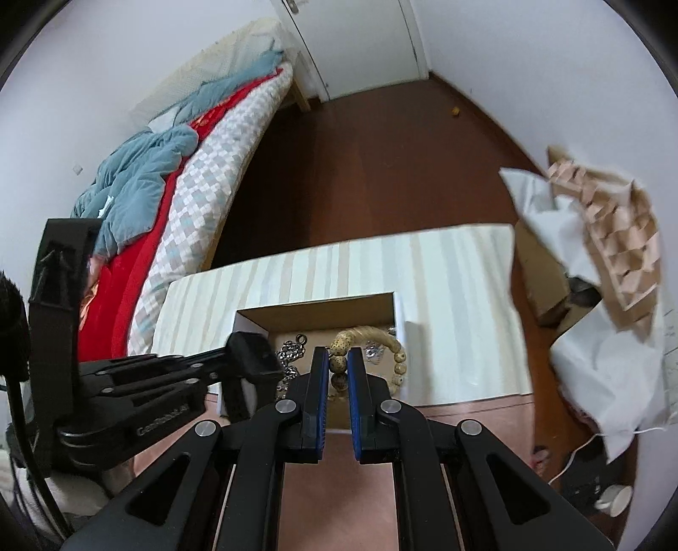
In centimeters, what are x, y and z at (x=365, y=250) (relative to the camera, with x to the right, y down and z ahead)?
(3.9, -5.0, 34.9)

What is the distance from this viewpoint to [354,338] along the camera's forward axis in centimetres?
14.0

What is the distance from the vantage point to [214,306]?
1.301 feet

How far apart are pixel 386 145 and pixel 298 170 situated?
49.3cm

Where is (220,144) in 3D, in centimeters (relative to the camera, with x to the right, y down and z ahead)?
(-39.9, -48.9, 73.3)

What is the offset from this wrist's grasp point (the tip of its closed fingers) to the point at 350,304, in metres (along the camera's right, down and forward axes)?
(0.012, -0.020, 0.122)

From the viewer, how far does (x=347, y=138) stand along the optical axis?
1.351m

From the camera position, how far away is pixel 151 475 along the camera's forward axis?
4.1 centimetres

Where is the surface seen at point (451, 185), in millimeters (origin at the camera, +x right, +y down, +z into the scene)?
(470, -418, 944)

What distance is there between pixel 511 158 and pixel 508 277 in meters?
1.039

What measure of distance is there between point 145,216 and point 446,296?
70.9 centimetres

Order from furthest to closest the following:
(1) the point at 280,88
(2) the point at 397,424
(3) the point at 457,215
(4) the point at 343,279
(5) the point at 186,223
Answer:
(1) the point at 280,88
(3) the point at 457,215
(5) the point at 186,223
(4) the point at 343,279
(2) the point at 397,424

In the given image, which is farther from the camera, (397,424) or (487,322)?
(487,322)

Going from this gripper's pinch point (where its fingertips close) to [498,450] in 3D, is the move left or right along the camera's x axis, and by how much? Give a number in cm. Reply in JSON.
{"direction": "right", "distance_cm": 4.4}

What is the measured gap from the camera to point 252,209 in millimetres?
1275

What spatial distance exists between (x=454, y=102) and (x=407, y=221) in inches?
45.37

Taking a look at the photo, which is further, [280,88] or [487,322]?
[280,88]

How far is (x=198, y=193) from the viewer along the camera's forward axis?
0.604 m

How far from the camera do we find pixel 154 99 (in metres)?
1.414

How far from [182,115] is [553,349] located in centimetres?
245.0

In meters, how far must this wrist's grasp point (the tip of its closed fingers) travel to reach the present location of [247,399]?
0.079

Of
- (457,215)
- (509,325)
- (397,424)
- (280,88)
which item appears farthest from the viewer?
(280,88)

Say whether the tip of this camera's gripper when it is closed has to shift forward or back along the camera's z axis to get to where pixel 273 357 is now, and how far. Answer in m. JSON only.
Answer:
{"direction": "forward", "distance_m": 0.041}

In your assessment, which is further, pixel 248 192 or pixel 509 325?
pixel 248 192

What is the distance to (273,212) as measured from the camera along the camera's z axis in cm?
120.2

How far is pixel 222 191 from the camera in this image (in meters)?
0.629

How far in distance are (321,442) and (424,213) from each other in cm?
97.0
